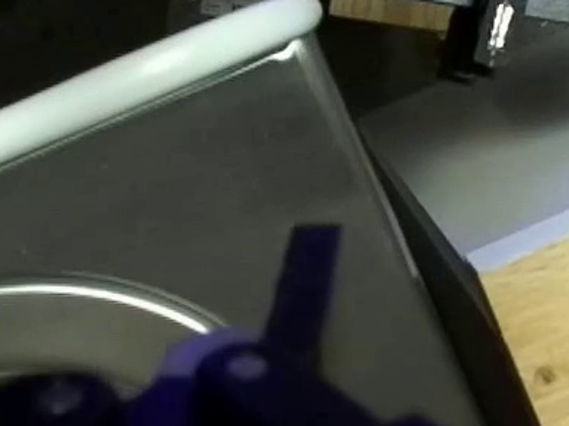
Judging by depth only, is pixel column 351, row 214 nearer to the viewer than pixel column 5, row 55? Write 1 for yes and 0 for no. 1
In the actual world, pixel column 5, row 55 is how far from pixel column 415, row 375? A rough figure will do. I get 104cm.
Depth reading at pixel column 293, row 70? A rough figure will do. The depth is 34cm.
Estimate how far from the lens pixel column 277, row 48 is. A rough figure will do. Close to 33cm.
Quick one: depth of pixel column 111, row 327? A rough figure will do. Pixel column 111, row 327 sits about 36cm away.
Please tell me the depth of pixel column 208, row 103 as seen from the camera. A rough figure will do. Roughly 34cm.
